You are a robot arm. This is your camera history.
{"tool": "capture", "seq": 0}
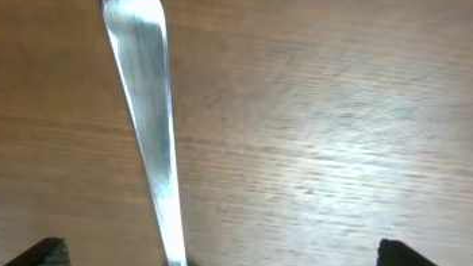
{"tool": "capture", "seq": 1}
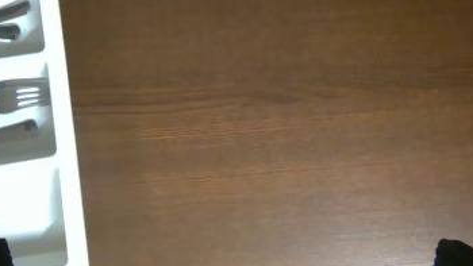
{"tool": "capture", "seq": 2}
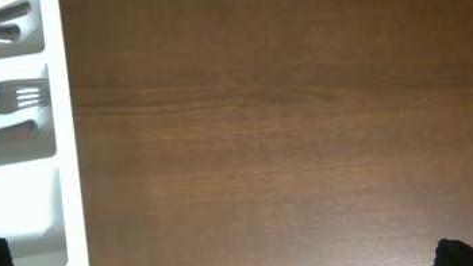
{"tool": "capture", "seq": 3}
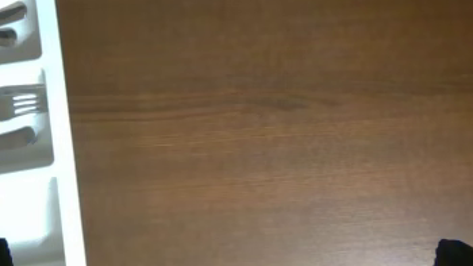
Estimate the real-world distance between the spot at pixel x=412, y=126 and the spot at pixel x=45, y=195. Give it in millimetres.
392 millimetres
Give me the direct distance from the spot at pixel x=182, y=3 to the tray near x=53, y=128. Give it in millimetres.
The distance is about 190 millimetres.
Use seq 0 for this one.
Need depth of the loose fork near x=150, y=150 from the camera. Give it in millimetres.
Approximately 163 millimetres.
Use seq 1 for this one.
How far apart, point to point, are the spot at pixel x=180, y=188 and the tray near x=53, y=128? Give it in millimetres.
141 millimetres or so.
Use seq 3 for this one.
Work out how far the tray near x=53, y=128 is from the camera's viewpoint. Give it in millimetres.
403 millimetres or so.
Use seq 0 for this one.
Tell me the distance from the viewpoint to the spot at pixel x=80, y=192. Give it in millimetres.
About 174 millimetres from the camera.
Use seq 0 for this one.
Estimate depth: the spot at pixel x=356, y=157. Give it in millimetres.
Maybe 169 millimetres.
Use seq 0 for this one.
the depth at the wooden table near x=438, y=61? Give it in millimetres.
Its depth is about 147 millimetres.
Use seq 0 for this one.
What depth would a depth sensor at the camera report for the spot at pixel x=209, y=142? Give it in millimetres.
I'd say 163 millimetres.
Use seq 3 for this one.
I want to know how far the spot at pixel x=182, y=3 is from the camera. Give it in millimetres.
Around 469 millimetres.
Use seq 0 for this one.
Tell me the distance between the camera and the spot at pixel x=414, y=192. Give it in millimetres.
Approximately 180 millimetres.
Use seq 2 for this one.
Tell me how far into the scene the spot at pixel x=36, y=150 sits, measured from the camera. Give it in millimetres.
About 444 millimetres from the camera.
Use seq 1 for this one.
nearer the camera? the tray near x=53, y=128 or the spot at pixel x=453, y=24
Looks like the tray near x=53, y=128.
